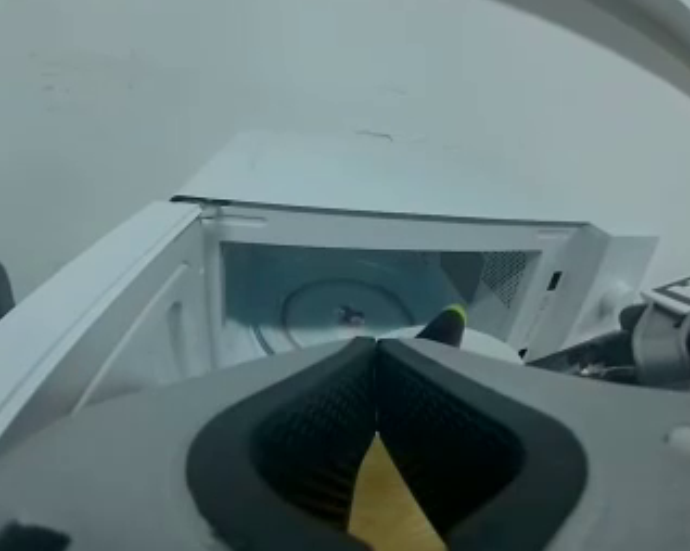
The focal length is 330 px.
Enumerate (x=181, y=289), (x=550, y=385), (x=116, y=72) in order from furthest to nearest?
(x=116, y=72)
(x=181, y=289)
(x=550, y=385)

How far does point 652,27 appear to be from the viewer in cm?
52.3

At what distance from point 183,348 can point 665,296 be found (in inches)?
12.25

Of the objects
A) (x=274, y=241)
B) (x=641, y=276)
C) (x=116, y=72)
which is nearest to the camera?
(x=274, y=241)

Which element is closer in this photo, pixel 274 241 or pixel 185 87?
pixel 274 241

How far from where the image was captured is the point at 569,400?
70 mm

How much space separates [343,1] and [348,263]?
48.0cm

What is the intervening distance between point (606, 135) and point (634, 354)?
89.7 centimetres

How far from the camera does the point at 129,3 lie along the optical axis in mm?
405

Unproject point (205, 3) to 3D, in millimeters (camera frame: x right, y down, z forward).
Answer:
(-267, -462, 430)

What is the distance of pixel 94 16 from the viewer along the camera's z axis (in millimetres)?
405

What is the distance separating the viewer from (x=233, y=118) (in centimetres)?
55.5

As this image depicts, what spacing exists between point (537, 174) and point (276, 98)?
65.6 centimetres

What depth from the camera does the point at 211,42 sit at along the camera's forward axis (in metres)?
0.472

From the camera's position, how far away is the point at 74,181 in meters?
0.571

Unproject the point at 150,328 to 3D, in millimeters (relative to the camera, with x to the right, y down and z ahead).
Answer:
(-96, 30, 158)

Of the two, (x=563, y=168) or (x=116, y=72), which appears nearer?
(x=116, y=72)

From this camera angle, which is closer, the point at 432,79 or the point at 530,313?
the point at 530,313

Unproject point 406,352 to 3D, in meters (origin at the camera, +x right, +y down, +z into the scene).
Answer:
(0.019, 0.024, 0.104)

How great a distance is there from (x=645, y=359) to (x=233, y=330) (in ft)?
1.272

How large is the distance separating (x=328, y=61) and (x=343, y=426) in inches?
23.90

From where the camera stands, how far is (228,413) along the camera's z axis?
0.075 m

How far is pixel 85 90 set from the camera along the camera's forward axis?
0.478 m
